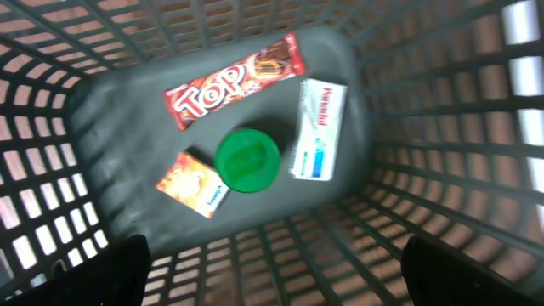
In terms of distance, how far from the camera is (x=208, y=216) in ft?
1.108

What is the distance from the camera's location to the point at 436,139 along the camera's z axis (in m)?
0.260

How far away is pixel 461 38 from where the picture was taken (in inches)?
8.27

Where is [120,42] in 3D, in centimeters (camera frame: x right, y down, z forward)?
(-13.6, -9.8, 24.2)

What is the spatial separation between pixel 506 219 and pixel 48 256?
373 mm

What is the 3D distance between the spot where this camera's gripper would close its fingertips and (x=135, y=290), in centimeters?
4.6

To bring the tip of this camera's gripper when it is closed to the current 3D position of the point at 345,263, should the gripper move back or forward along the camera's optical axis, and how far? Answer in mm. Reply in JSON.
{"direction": "forward", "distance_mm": 155}

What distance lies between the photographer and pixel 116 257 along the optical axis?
78mm

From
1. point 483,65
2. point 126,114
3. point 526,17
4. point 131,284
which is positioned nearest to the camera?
point 131,284

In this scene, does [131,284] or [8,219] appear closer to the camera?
[131,284]

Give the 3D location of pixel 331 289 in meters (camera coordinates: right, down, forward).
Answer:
(0.047, 0.111, 0.225)

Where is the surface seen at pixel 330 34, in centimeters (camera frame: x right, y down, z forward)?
(7.2, -15.5, 35.9)

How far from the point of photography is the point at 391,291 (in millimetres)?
207

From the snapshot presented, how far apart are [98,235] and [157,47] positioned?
22.4cm

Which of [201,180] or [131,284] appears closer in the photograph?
[131,284]

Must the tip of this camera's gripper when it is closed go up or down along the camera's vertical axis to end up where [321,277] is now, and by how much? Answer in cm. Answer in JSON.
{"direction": "down", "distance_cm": 7.5}

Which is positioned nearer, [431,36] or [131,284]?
[131,284]

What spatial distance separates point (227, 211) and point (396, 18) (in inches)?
11.41

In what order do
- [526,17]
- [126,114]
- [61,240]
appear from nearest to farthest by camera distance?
[526,17]
[61,240]
[126,114]

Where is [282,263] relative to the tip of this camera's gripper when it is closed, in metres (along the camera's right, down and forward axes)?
(0.009, 0.075, 0.176)

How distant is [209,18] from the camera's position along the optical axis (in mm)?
243

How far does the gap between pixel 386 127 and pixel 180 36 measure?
0.251 meters

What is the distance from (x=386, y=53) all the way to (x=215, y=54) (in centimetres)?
19.7

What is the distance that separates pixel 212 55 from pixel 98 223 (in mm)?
242

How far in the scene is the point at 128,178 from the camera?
0.339m

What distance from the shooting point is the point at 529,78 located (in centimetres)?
17.2

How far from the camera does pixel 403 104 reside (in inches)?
11.57
